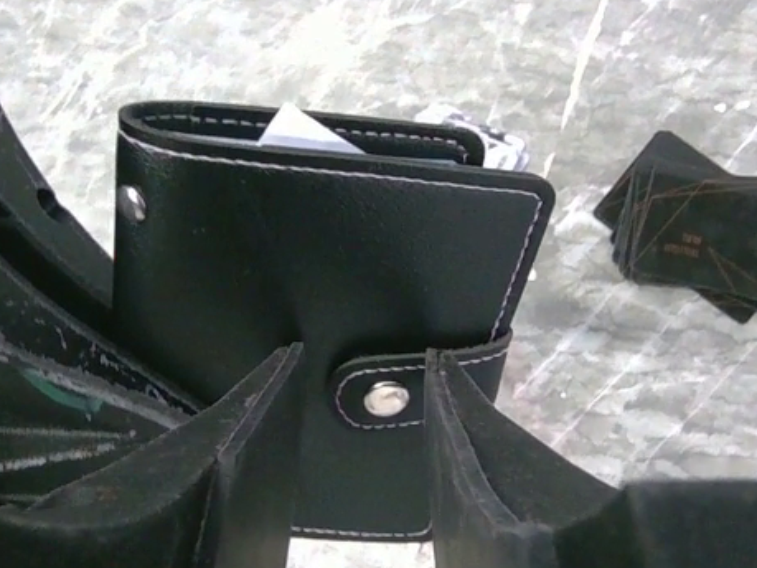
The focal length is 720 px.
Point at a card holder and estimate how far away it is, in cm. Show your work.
Location: (357, 255)
Edges: (114, 306), (509, 342)
Apparent size = √((509 − 114)² + (342 − 306)²) = 397 px
Real size ≈ 8.2 cm
Distance from the camera = focal length × real size / apparent size = 720 × 8.2 / 397 = 14.9 cm
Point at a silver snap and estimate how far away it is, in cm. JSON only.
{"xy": [386, 398], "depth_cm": 15.7}
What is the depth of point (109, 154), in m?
0.413
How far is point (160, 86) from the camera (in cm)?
41.0
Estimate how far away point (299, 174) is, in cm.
12.8
